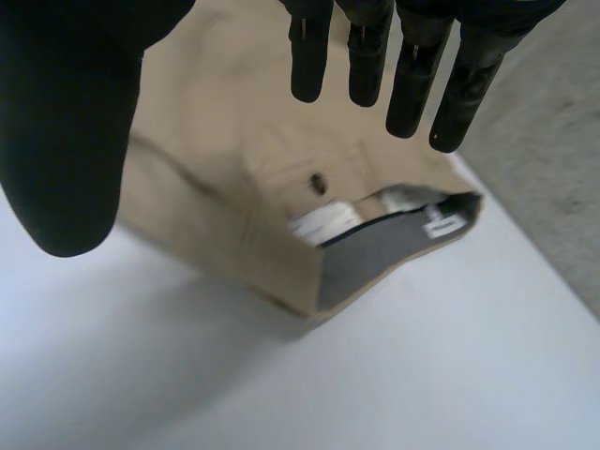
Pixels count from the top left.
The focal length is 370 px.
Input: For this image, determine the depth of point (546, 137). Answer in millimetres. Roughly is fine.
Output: 520 mm
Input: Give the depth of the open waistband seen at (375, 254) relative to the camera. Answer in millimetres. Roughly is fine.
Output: 307 mm
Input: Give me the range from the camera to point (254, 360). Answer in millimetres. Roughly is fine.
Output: 201 mm
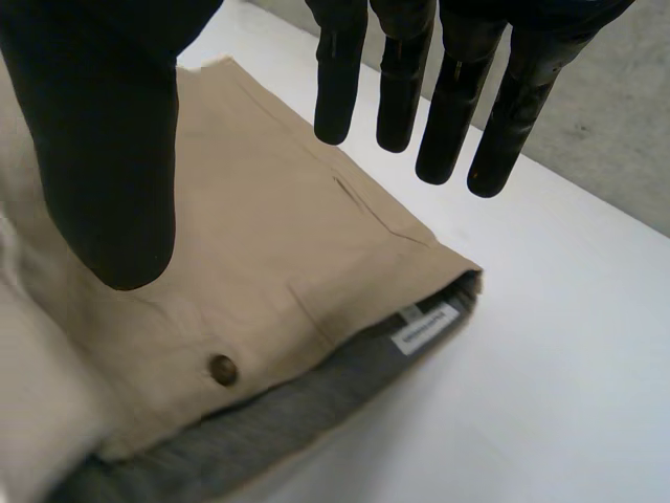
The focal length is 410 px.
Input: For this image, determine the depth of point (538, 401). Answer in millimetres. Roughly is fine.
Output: 299 mm
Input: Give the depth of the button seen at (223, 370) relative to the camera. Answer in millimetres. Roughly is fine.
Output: 247 mm
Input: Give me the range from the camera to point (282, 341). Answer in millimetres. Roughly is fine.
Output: 274 mm
